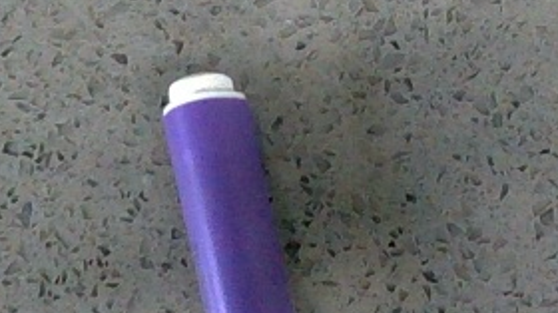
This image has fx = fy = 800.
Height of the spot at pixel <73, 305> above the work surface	0.000m
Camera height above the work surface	0.149m
